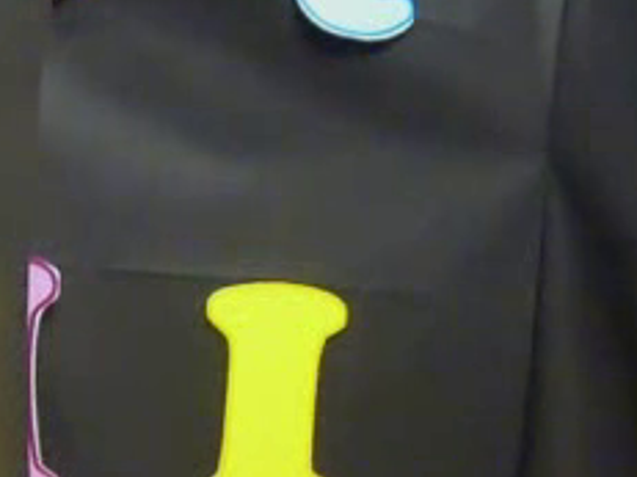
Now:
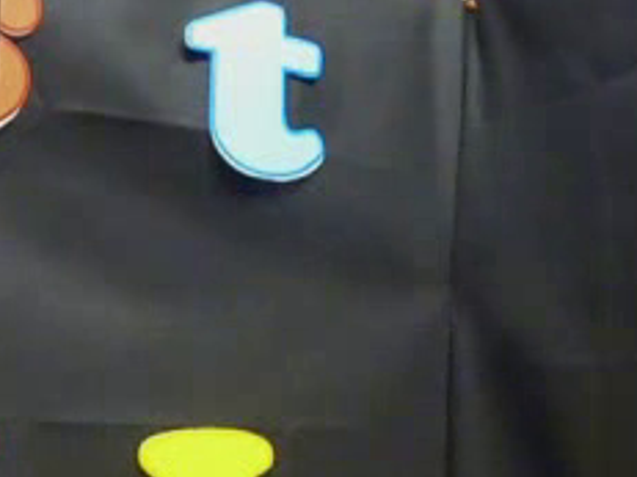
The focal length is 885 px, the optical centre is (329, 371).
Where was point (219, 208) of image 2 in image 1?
[304, 66]
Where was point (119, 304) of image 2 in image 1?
[195, 161]
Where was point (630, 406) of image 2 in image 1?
out of view
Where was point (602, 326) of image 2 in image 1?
out of view
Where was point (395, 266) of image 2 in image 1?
[488, 131]
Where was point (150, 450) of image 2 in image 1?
[218, 303]
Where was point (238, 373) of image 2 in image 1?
[316, 231]
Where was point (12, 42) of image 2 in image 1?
out of view
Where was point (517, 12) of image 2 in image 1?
out of view
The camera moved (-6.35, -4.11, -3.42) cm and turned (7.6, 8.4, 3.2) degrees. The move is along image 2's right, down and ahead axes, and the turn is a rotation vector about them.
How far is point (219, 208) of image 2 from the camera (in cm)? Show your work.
Match in image 1: (304, 66)
Lens distortion: too large to triangulate
Depth: about 104.2 cm
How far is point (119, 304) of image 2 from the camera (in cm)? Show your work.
Match in image 1: (195, 161)
Lens distortion: too large to triangulate
Depth: about 97.3 cm
